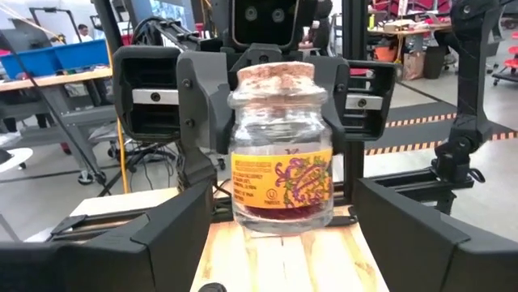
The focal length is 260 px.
Q: distance gripper fingertips→the jar at (281, 145)? (in millimetres) Reply in plain English.
A: The jar at (281, 145) sits 30 mm from the gripper's fingertips.
